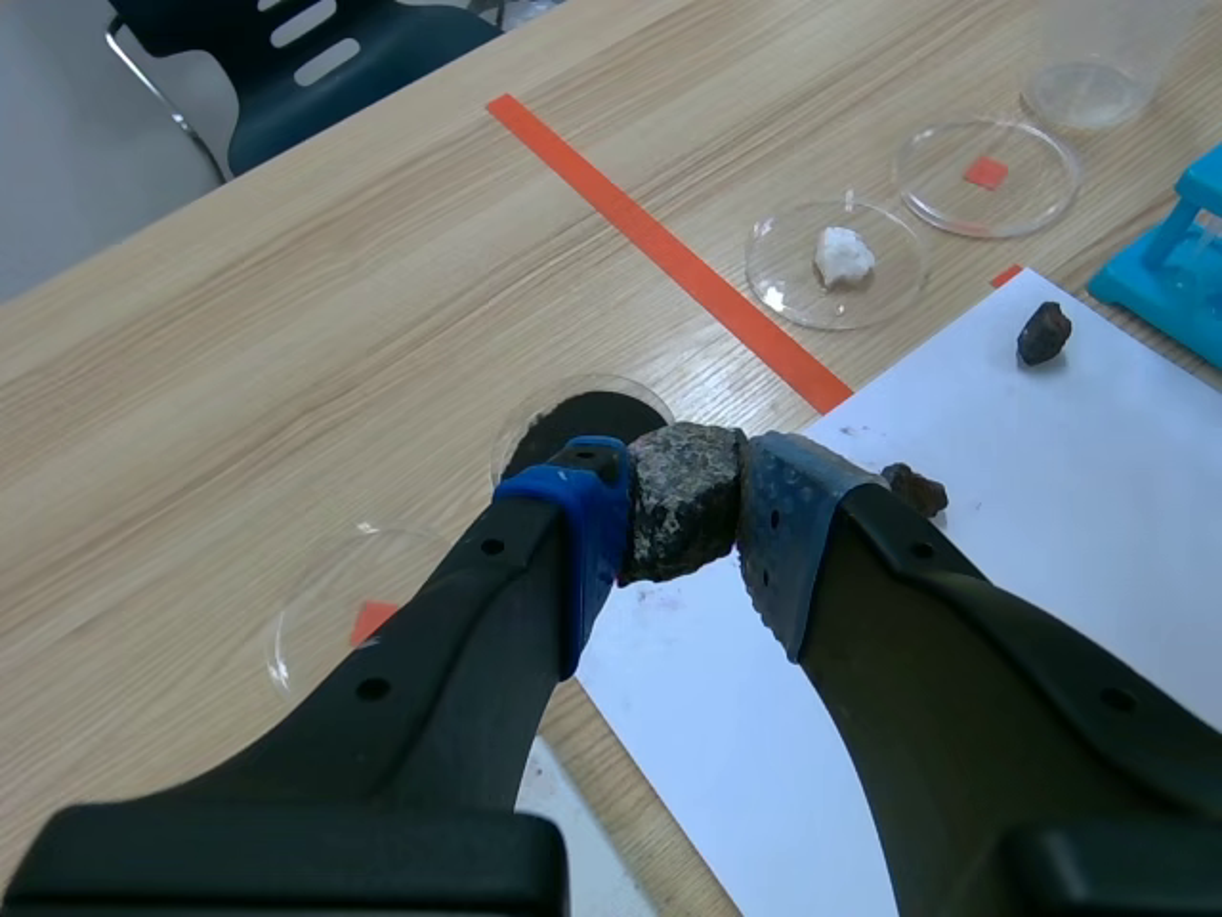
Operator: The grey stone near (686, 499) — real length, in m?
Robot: ~0.030 m
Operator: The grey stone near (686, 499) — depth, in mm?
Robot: ~141 mm
